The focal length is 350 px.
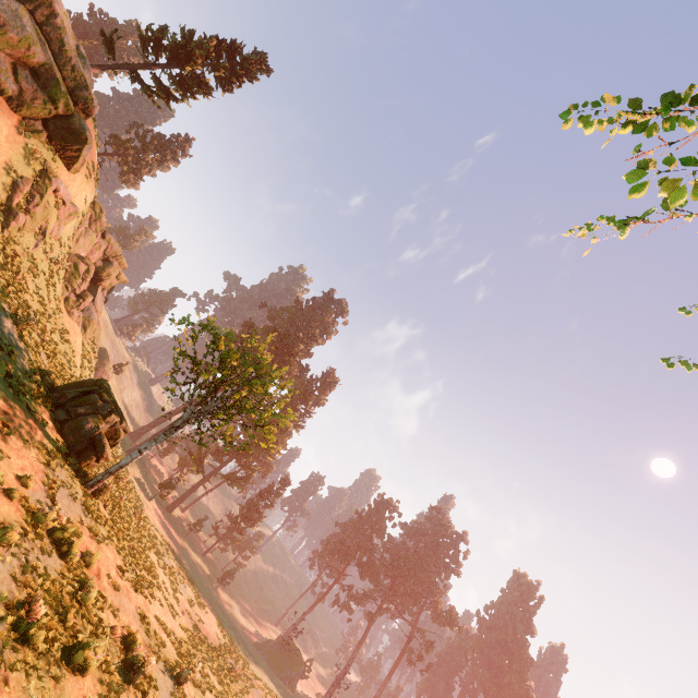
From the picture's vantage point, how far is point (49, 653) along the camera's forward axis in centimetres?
700

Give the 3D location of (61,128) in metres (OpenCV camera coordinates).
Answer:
(-15.12, -11.62, 18.36)

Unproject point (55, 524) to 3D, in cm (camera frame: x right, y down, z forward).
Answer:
(-839, 500, 996)

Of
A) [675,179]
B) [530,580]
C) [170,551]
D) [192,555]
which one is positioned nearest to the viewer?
[675,179]

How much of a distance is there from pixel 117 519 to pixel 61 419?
6.66 metres

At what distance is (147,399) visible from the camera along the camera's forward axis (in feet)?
254

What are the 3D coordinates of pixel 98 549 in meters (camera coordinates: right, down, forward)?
(-9.02, 7.21, 12.58)

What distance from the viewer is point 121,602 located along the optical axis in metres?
11.8

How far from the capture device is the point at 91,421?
1478 cm

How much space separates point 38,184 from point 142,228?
62.2 m

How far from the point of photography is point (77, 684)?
716 centimetres

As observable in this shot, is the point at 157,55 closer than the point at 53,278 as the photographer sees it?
No

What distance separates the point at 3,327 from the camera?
12953 mm

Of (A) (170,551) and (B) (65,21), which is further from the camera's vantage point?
(A) (170,551)

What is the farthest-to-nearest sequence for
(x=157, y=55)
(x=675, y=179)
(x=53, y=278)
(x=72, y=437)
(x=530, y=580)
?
1. (x=530, y=580)
2. (x=157, y=55)
3. (x=53, y=278)
4. (x=72, y=437)
5. (x=675, y=179)

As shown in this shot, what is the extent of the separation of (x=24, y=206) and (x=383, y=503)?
213ft

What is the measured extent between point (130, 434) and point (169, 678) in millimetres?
45295

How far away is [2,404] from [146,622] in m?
8.95

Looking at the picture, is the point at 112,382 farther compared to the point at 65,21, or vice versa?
the point at 112,382

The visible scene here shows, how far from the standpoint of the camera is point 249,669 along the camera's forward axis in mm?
28359

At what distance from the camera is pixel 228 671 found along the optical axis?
22.0 m

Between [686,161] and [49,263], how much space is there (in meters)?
28.1

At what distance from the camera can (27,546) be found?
28.1 ft
